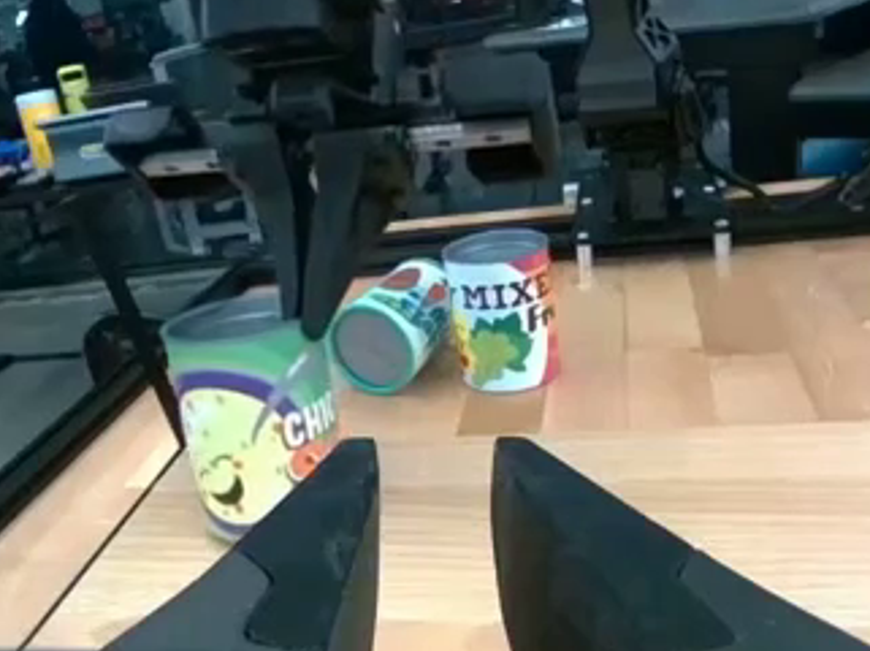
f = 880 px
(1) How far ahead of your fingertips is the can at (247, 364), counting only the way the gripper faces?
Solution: 211 millimetres.
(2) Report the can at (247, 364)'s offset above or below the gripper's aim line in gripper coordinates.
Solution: Down by 75 millimetres.
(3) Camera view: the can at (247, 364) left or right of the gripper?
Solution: Left.
